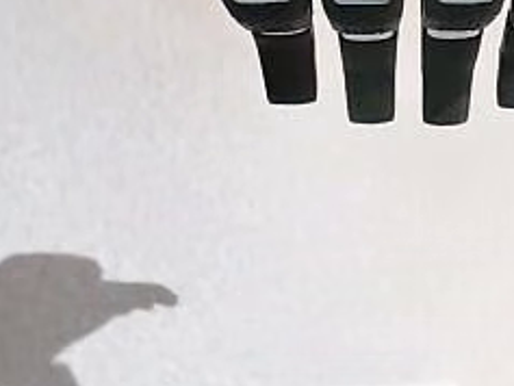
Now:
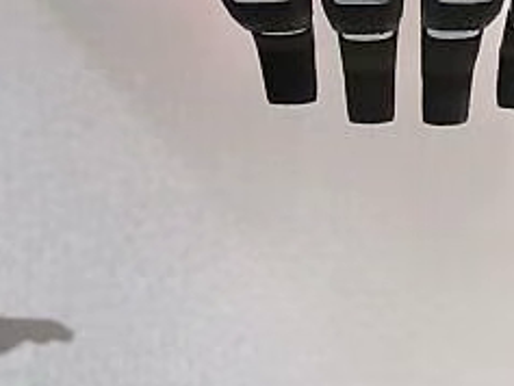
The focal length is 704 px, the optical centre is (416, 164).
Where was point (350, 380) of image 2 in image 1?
[406, 189]
